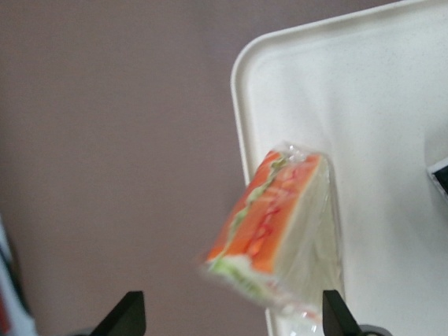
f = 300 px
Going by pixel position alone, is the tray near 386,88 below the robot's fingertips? no
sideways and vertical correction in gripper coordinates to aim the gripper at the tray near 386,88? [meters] right 0.101 meters, up 0.116 meters
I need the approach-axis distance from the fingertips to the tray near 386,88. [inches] about 2.9 inches
